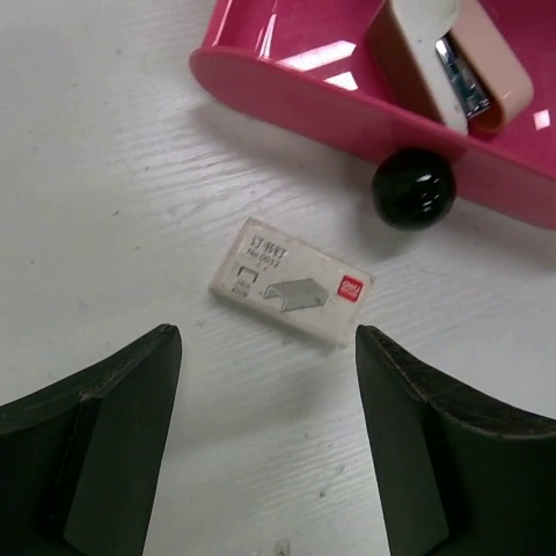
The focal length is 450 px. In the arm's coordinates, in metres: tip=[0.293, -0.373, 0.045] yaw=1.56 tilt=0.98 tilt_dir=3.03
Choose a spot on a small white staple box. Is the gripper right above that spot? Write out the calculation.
Small white staple box: at (272, 272)
Spot straight below the gripper: (258, 331)
Offset right in the picture ≈ 0.004 m
Offset up in the picture ≈ 0.023 m
Picture right, in the arm's axes = (cos(yaw), sin(yaw)) = (cos(1.56), sin(1.56)) = (0.011, 1.000)
Picture up, in the arm's axes = (-sin(yaw), cos(yaw)) = (-1.000, 0.011)
Move = offset right × picture right + offset up × picture up = 0.004 × (0.011, 1.000) + 0.023 × (-1.000, 0.011) = (-0.023, 0.004) m
Target = tip + move = (0.293, -0.373) + (-0.023, 0.004) = (0.270, -0.369) m
Distance to move = √((-0.023)² + 0.004²) = 0.023 m
Lined up (within 0.02 m)? 0.023 ≥ 0.02, so no
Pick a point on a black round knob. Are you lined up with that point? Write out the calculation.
Black round knob: at (414, 188)
Spot straight below the gripper: (258, 331)
Offset right in the picture ≈ 0.050 m
Offset up in the picture ≈ 0.051 m
Picture right, in the arm's axes = (cos(yaw), sin(yaw)) = (cos(1.56), sin(1.56)) = (0.011, 1.000)
Picture up, in the arm's axes = (-sin(yaw), cos(yaw)) = (-1.000, 0.011)
Move = offset right × picture right + offset up × picture up = 0.050 × (0.011, 1.000) + 0.051 × (-1.000, 0.011) = (-0.050, 0.051) m
Target = tip + move = (0.293, -0.373) + (-0.050, 0.051) = (0.243, -0.322) m
Distance to move = √((-0.050)² + 0.051²) = 0.071 m
Lined up (within 0.02 m)? 0.071 ≥ 0.02, so no
